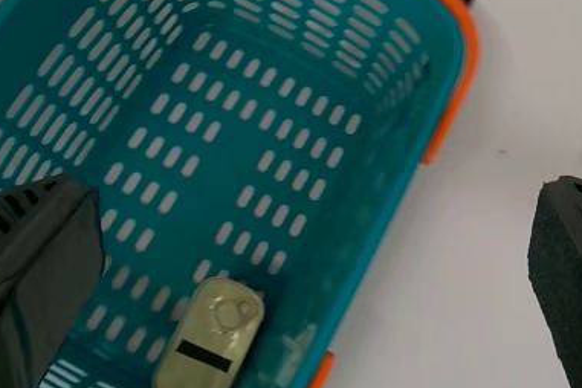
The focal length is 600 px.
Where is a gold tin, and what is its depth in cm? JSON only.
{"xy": [208, 345], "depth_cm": 45.7}
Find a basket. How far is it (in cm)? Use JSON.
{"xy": [97, 148], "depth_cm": 50.7}
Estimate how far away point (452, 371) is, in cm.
39.3
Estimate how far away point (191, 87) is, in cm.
56.0
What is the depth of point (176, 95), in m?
0.553
